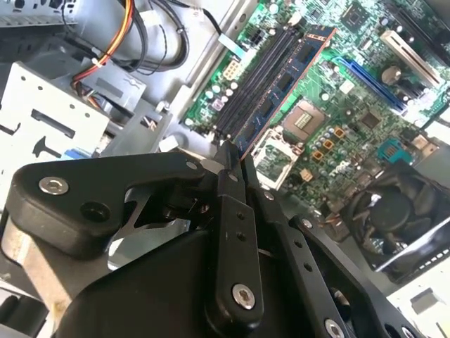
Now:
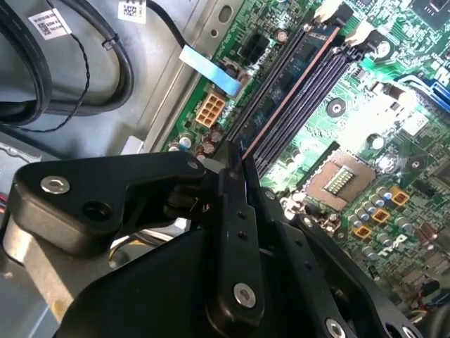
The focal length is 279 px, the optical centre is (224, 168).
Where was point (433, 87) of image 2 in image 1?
[352, 64]
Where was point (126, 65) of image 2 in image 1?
[186, 43]
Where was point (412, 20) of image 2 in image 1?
[341, 27]
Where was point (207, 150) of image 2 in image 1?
[228, 93]
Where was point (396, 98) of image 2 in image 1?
[333, 69]
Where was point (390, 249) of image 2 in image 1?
[336, 171]
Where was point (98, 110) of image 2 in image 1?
[168, 68]
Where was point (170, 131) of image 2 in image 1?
[206, 83]
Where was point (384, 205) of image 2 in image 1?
[329, 137]
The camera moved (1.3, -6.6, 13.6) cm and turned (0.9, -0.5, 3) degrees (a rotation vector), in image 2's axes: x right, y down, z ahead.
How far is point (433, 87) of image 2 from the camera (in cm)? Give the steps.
Match in image 1: (352, 64)
Lens distortion: small
Corrected for the turn = (352, 64) rotated by (-0.9, 0.5, -3) degrees = (349, 62)
Parallax in x = 349 − 433 = -84 px
Pixels from centre = 349 − 224 = 125 px
Depth = (focal length × move right − pixels from centre × move ahead) ÷ parallax = (279 × 1.3 − 125 × 13.6) ÷ (-84) = (362.7 − 1700) ÷ (-84) = -1337.3 ÷ (-84) = 15.9 cm
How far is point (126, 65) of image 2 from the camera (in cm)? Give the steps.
Match in image 1: (186, 43)
Lens distortion: small
Corrected for the turn = (186, 43) rotated by (-0.9, 0.5, -3) degrees = (182, 50)
Parallax in x = 182 − 126 = 56 px
Pixels from centre = 182 − 224 = -42 px
Depth = (focal length × move right − pixels from centre × move ahead) ÷ parallax = (279 × 1.3 − (-42) × 13.6) ÷ 56 = (362.7 − (-571.2)) ÷ 56 = 933.9 ÷ 56 = 16.7 cm
